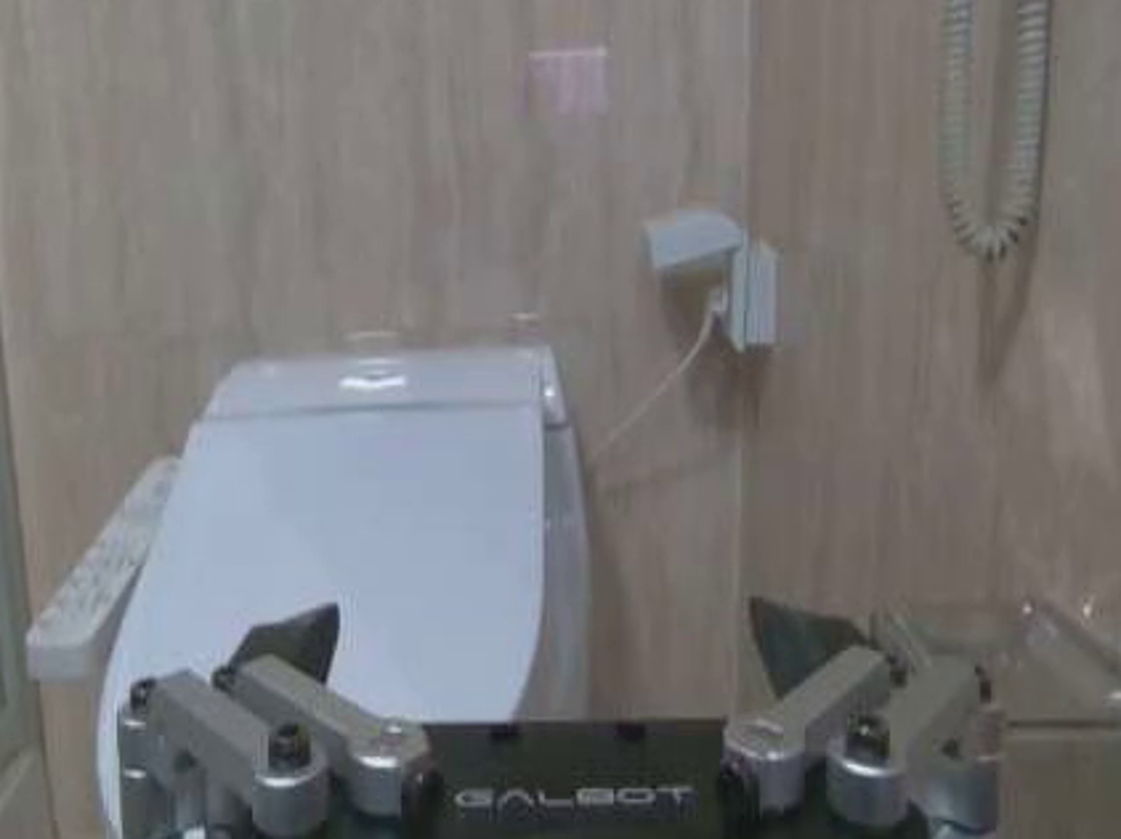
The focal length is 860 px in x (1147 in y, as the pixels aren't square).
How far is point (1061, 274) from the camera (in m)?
0.487
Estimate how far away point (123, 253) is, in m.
1.202
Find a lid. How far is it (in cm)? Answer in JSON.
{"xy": [391, 511], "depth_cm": 81.4}
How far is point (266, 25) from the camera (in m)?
1.168
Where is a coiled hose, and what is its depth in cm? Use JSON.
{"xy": [994, 234], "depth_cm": 50.6}
